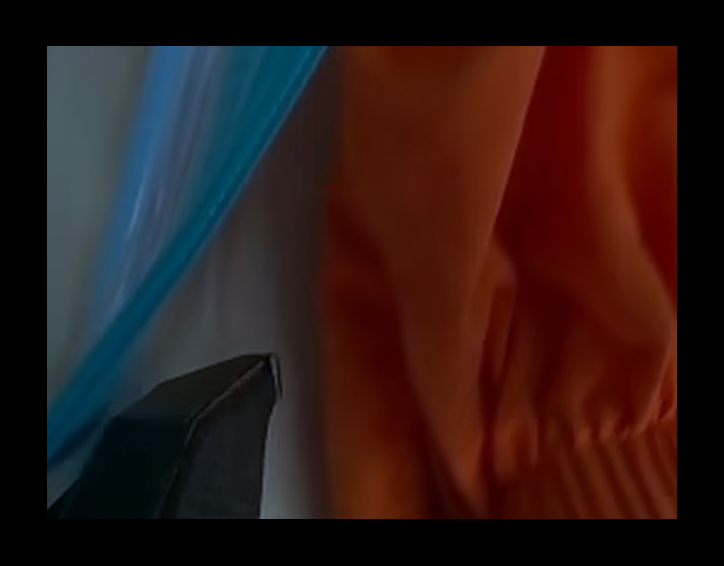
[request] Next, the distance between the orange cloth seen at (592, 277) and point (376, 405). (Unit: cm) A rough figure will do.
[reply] 3
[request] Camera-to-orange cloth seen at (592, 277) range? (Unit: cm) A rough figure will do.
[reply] 11
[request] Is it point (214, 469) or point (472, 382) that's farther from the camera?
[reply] point (472, 382)
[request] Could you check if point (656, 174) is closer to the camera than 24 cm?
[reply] Yes.
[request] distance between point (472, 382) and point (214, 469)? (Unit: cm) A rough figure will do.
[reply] 4
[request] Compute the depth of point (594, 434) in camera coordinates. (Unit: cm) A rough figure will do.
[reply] 11
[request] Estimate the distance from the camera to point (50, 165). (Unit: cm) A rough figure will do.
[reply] 10
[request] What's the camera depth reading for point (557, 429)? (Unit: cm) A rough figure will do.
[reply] 11
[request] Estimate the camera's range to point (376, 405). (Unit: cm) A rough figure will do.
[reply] 12
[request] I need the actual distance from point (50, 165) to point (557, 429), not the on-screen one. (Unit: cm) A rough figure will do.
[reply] 6
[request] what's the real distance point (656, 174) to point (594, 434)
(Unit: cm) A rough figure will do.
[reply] 3
